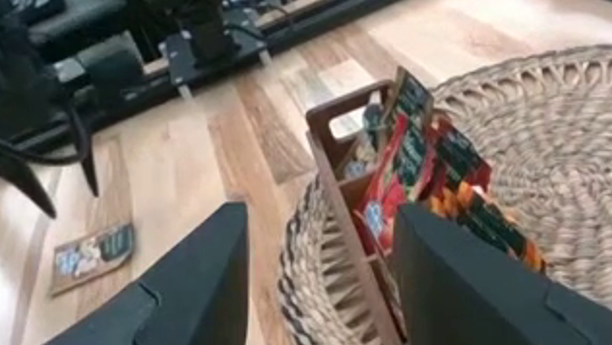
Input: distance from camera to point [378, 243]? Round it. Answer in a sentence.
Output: Point [378, 243] appears at a camera distance of 35 cm.
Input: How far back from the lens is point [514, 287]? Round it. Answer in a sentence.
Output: Point [514, 287] is at a depth of 8 cm.
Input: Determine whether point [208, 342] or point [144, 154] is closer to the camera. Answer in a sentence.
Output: Comparing how far point [208, 342] and point [144, 154] are from the camera, the nearer is point [208, 342].
